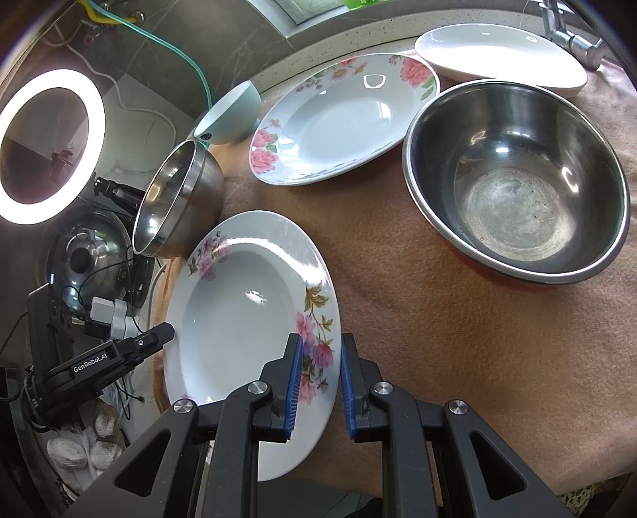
the spot at pixel (485, 111) depth from viewpoint (inches): 3.4
depth of the spot at pixel (364, 312) (inches): 5.6
closest between the spot at pixel (396, 206) and the spot at pixel (516, 369): spot at pixel (516, 369)
camera-to-spot at pixel (288, 197) distance (inches): 8.0
the spot at pixel (295, 344) depth (inches): 4.3
the spot at pixel (349, 352) distance from lens (inches): 4.0
the spot at pixel (288, 197)–the spot at pixel (349, 352) distance (inches): 5.9
